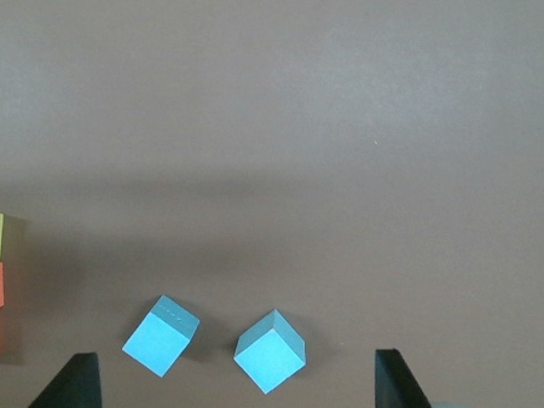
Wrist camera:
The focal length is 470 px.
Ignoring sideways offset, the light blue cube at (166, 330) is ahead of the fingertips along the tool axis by 0.368m.
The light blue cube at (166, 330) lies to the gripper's left.
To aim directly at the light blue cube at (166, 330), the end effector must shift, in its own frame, down.
